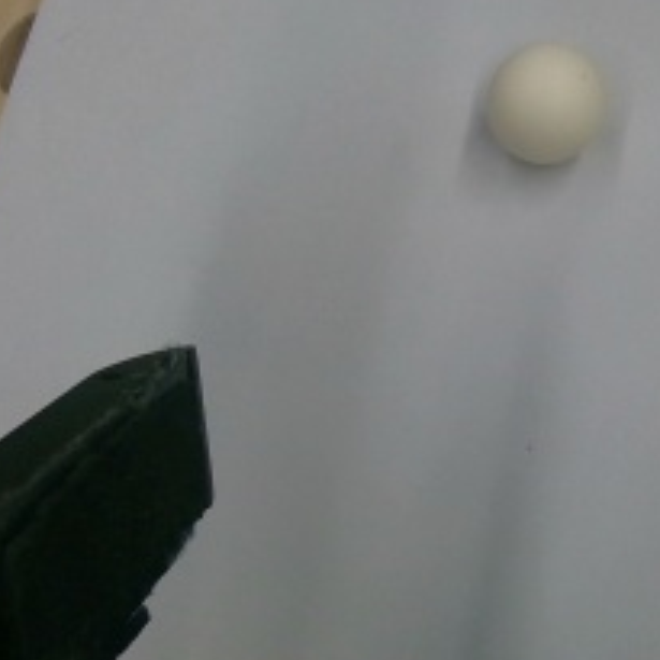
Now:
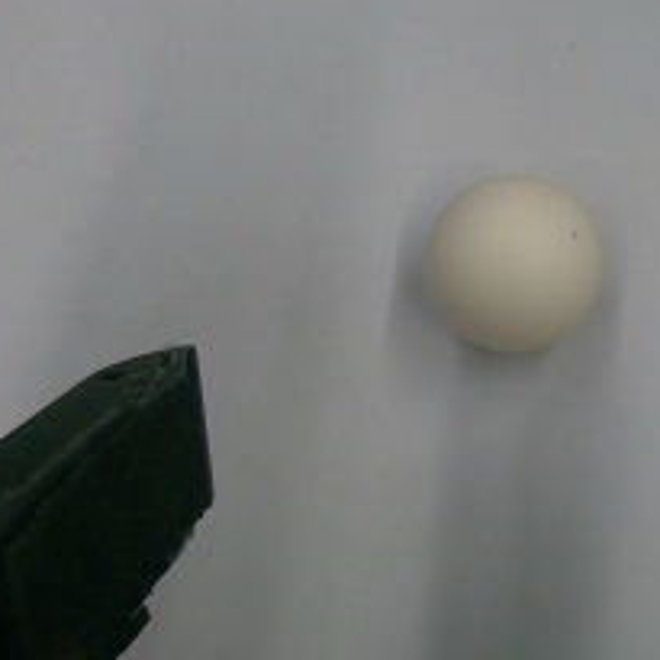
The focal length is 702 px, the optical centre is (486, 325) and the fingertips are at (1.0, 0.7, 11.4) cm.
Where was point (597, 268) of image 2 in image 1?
[602, 102]
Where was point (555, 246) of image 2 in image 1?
[570, 88]
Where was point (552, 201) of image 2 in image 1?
[568, 57]
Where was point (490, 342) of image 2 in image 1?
[528, 157]
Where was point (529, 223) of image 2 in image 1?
[553, 70]
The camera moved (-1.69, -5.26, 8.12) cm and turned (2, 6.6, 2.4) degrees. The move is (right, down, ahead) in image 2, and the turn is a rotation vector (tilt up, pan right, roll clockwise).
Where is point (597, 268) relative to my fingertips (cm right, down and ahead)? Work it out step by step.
In image 1: (602, 102)
Lens distortion: small
Without the rotation = (602, 102) rotated by (-2, -6.6, -2.4) degrees = (511, 128)
Shift in y = 128 − 268 = -140 px
Pixels from centre = 128 − 325 = -197 px
Depth = (focal length × move down − pixels from centre × move ahead) / shift = (702 × (-5.26) − (-197) × 8.12) / (-140) = (-3692.52 − (-1599.64)) / (-140) = -2092.88 / (-140) = 14.9 cm
Right of the camera = (x − centre x) × depth / focal length = (597 − 486) × 14.9 / 702 = 2.4 cm
Down from the camera = (y − centre y) × depth / focal length = (268 − 325) × 14.9 / 702 = -1.2 cm
From the fingertips = (right, down, depth) − fingertips = (2.4, -1.2, 14.9) − (1.0, 0.7, 11.4) = (1.4, -1.9, 3.5) cm
Between the fingers? no
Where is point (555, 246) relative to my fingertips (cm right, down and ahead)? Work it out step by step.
In image 1: (570, 88)
Lens distortion: small
Without the rotation = (570, 88) rotated by (-2, -6.6, -2.4) degrees = (479, 115)
Shift in y = 115 − 246 = -131 px
Pixels from centre = 115 − 325 = -210 px
Depth = (focal length × move down − pixels from centre × move ahead) / shift = (702 × (-5.26) − (-210) × 8.12) / (-131) = (-3692.52 − (-1705.2)) / (-131) = -1987.32 / (-131) = 15.2 cm
Right of the camera = (x − centre x) × depth / focal length = (555 − 486) × 15.2 / 702 = 1.5 cm
Down from the camera = (y − centre y) × depth / focal length = (246 − 325) × 15.2 / 702 = -1.7 cm
From the fingertips = (right, down, depth) − fingertips = (1.5, -1.7, 15.2) − (1.0, 0.7, 11.4) = (0.5, -2.4, 3.8) cm
Between the fingers? no
